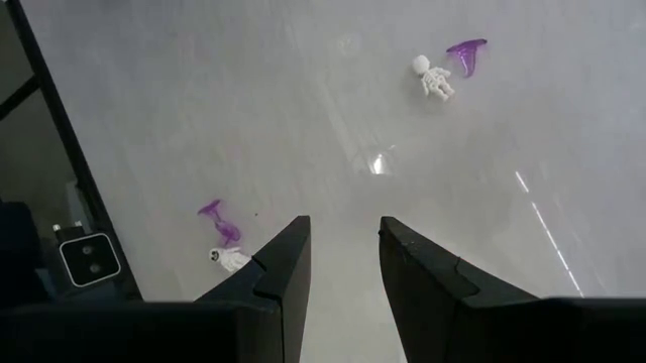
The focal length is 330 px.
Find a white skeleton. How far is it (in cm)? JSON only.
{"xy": [434, 75], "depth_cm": 21.6}
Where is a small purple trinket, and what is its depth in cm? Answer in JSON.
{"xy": [225, 227], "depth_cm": 28.0}
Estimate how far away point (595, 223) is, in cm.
19.7
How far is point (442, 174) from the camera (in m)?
0.223
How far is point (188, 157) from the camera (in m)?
0.290
